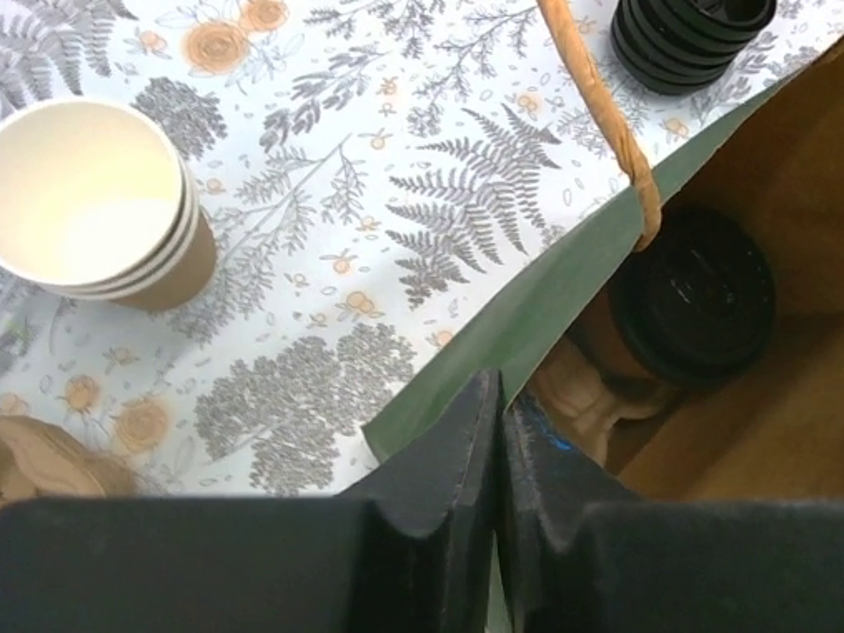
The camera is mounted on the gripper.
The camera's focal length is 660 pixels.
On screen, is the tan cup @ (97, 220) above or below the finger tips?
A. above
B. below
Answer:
A
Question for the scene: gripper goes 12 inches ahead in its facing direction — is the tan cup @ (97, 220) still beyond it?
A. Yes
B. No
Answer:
B
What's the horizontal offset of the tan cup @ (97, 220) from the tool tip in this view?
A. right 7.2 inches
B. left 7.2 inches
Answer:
B
